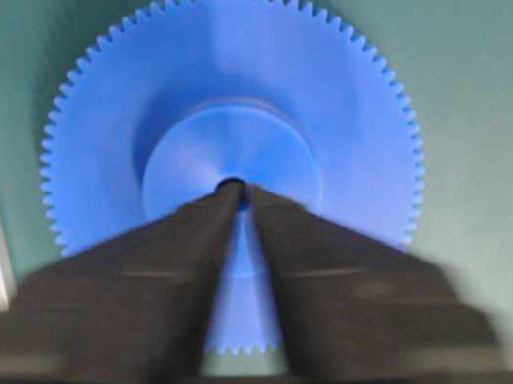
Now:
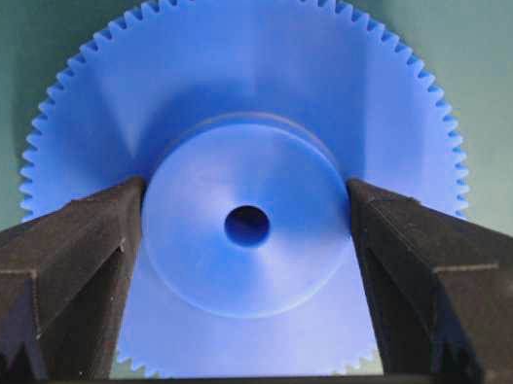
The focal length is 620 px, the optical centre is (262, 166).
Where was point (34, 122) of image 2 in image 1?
[50, 114]
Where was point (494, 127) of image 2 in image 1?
[441, 91]
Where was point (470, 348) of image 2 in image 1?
on the gripper
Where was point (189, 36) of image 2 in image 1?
[171, 32]
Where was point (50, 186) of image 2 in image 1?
[66, 169]
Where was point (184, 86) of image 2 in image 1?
[171, 73]
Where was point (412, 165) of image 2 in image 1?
[370, 125]
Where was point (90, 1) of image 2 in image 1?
[89, 15]
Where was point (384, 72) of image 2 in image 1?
[337, 47]
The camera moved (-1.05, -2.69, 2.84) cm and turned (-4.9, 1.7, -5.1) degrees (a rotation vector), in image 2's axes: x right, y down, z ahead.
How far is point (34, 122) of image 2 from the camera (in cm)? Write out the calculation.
In image 1: (50, 114)
Lens distortion: small
Without the rotation = (50, 114) rotated by (4.9, -1.7, 5.1) degrees = (34, 39)
Shift in y = 39 − 122 = -83 px
Pixels from centre = 39 − 166 = -127 px
Depth = (focal length × move down − pixels from centre × move ahead) / shift = (620 × (-2.69) − (-127) × 2.84) / (-83) = (-1667.8 − (-360.68)) / (-83) = -1307.12 / (-83) = 15.7 cm
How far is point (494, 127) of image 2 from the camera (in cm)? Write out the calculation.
In image 1: (441, 91)
Lens distortion: small
Without the rotation = (441, 91) rotated by (4.9, -1.7, 5.1) degrees = (432, 53)
Shift in y = 53 − 127 = -74 px
Pixels from centre = 53 − 166 = -113 px
Depth = (focal length × move down − pixels from centre × move ahead) / shift = (620 × (-2.69) − (-113) × 2.84) / (-74) = (-1667.8 − (-320.92)) / (-74) = -1346.88 / (-74) = 18.2 cm
